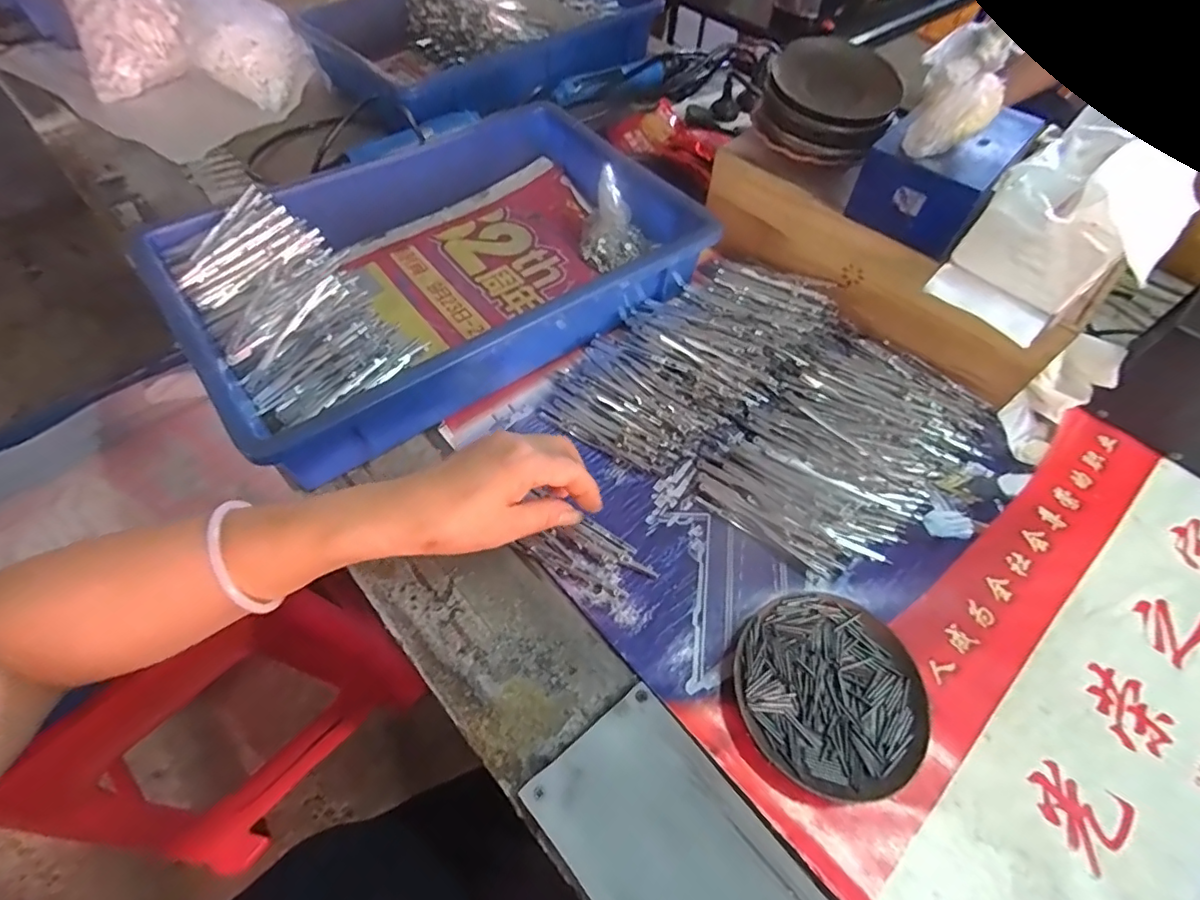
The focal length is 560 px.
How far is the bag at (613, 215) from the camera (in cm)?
55.9
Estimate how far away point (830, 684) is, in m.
0.340
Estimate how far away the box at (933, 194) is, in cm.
46.3
